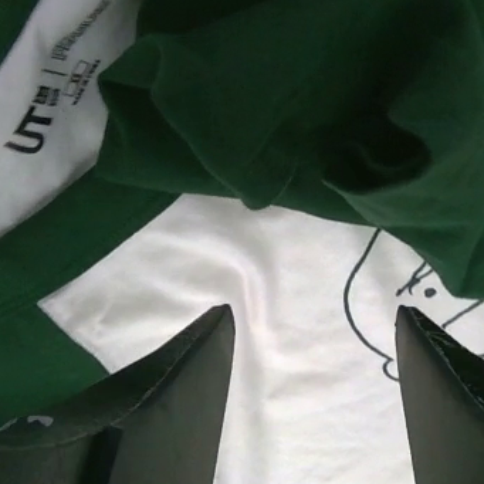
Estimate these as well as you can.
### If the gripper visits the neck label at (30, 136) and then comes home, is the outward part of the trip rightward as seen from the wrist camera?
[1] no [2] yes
1

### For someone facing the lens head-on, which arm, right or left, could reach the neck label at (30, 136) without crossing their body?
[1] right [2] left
1

